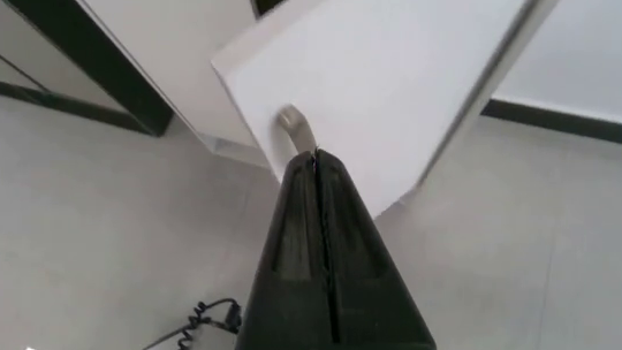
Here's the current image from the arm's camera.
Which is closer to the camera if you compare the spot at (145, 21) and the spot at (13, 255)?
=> the spot at (145, 21)
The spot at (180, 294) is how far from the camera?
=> 1051 millimeters
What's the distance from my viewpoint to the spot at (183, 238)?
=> 1095 millimeters
